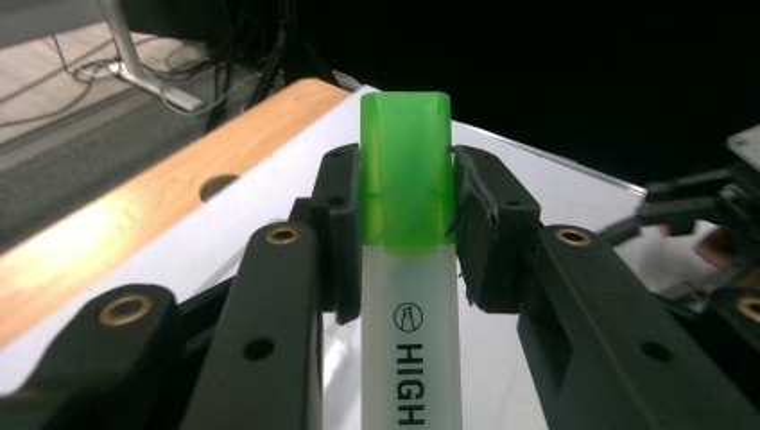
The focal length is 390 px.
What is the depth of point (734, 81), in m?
0.877
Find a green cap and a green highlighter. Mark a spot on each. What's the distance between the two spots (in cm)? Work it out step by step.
Green cap: pixel (407, 169), depth ≈ 9.1 cm
Green highlighter: pixel (409, 321), depth ≈ 9.3 cm
Difference in the image plane ≈ 3.6 cm
Depth difference = 9.3 - 9.1 = 0.2 cm
Distance = √(difference in the image plane² + depth difference²) = √(3.6² + 0.2²) = 3.6 cm
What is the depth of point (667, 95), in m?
0.961
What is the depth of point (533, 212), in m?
0.074
